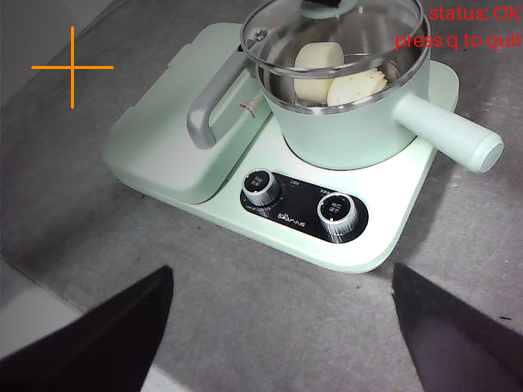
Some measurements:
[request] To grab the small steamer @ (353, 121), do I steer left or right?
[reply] right
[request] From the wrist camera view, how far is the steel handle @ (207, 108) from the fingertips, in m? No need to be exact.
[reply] 0.29
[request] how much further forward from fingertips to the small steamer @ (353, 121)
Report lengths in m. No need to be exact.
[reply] 0.22
